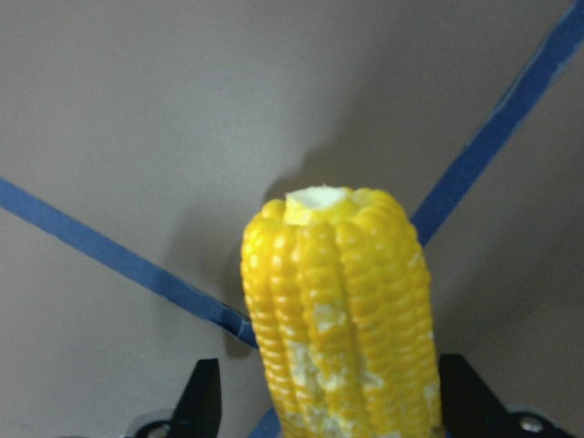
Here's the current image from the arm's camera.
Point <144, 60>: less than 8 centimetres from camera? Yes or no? No.
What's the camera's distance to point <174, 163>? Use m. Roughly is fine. 0.14
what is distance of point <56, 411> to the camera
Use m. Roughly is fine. 0.17
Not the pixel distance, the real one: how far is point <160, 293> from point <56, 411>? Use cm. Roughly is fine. 7
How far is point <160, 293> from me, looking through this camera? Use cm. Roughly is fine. 15
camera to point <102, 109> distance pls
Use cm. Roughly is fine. 13
